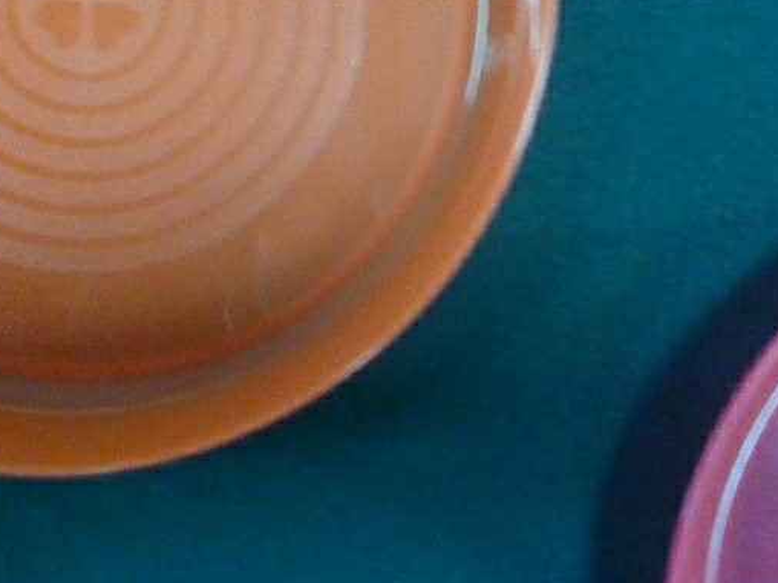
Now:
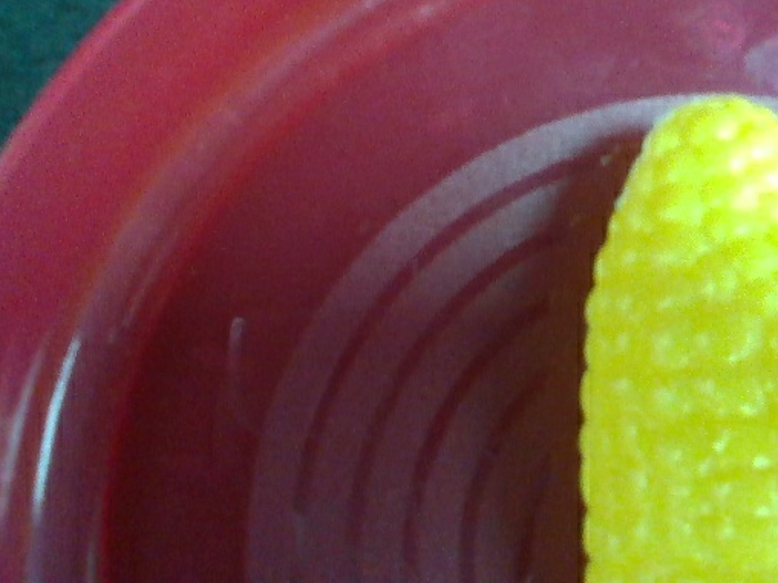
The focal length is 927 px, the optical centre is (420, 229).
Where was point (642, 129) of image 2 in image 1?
out of view
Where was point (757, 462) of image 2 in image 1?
out of view
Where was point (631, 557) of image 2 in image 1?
out of view
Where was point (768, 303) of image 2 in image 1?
out of view
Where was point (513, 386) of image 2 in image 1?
out of view
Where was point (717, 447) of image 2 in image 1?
out of view
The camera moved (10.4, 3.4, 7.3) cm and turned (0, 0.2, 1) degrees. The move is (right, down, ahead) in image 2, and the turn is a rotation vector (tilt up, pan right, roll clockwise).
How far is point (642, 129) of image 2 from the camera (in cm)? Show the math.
Same point in image 1: out of view, so can't triangulate
Estimated depth ≈ 11.7 cm
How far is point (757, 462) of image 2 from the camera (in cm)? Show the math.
Same point in image 1: out of view, so can't triangulate
Estimated depth ≈ 8.7 cm
